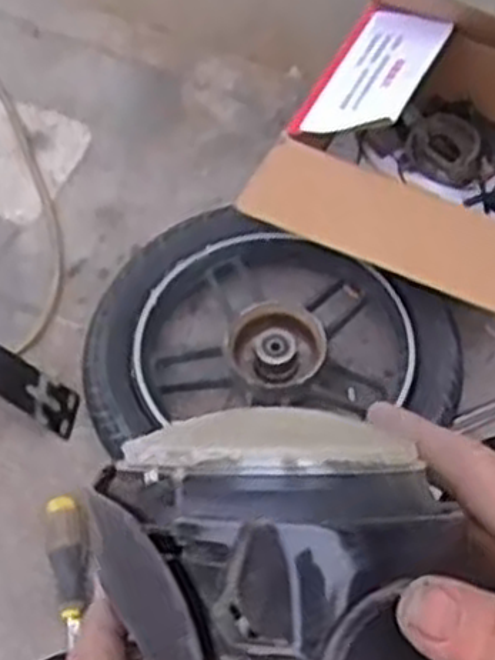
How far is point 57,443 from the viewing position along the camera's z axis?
1.01 meters

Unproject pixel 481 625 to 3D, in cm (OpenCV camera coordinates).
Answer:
(6.1, 7.7, 25.6)

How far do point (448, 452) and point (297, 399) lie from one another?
0.65 metres

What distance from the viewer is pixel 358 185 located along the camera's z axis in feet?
3.22

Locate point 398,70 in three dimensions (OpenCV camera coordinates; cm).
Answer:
(15.5, -26.0, 105.9)

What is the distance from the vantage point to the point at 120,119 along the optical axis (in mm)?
1250

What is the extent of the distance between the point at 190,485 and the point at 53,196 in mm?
938

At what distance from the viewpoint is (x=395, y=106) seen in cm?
102.6

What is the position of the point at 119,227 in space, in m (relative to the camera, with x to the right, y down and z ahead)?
(-0.139, -0.109, 1.167)

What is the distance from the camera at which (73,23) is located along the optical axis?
1.33 metres

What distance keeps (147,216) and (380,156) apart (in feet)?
0.89

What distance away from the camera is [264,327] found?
1.00 metres

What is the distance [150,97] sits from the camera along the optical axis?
50.11 inches

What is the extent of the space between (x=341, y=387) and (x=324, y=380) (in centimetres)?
2.0

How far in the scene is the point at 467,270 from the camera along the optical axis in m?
0.95

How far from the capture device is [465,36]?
109.3 centimetres

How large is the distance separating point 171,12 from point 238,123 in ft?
0.67
